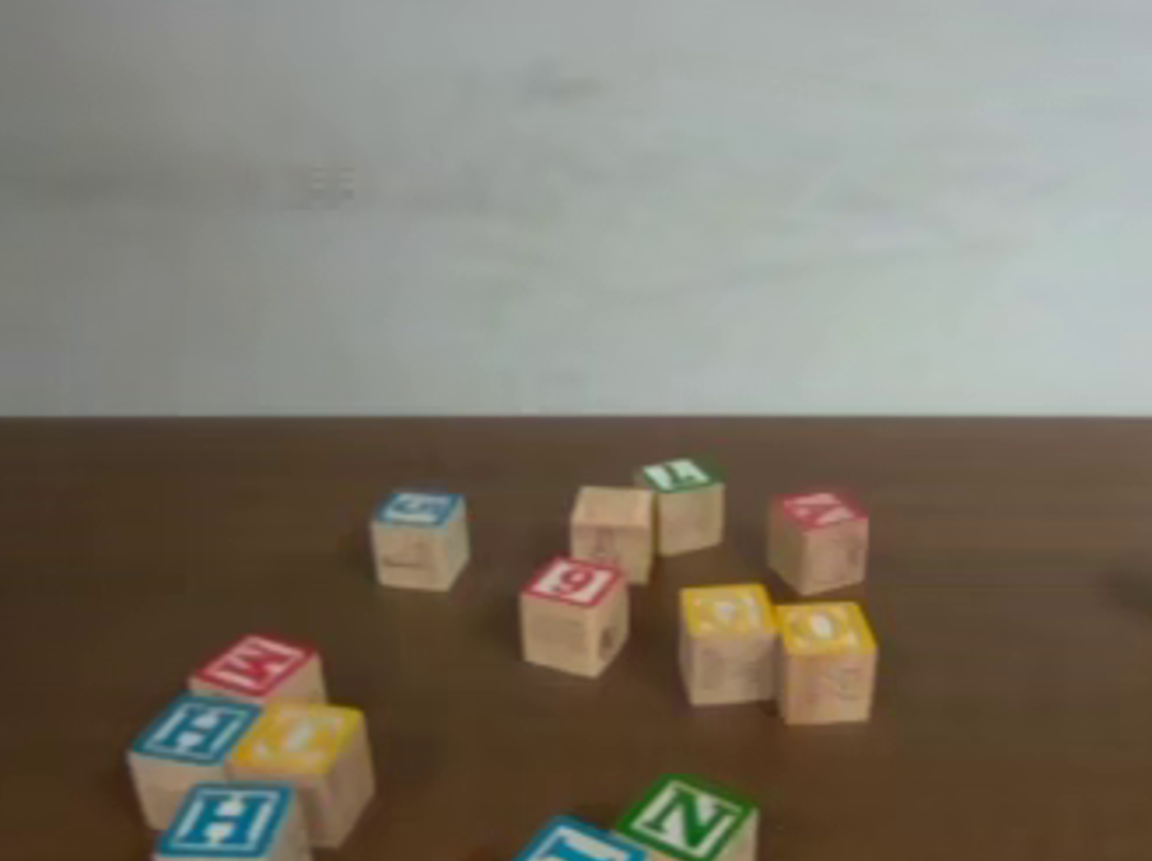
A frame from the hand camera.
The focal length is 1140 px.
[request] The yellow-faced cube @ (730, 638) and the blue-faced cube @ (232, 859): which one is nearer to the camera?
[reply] The closer one is the blue-faced cube.
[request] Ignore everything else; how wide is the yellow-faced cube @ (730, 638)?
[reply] I'd estimate 3.2 cm.
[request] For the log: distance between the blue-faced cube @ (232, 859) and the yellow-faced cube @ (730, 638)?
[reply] Just about 17.2 cm.
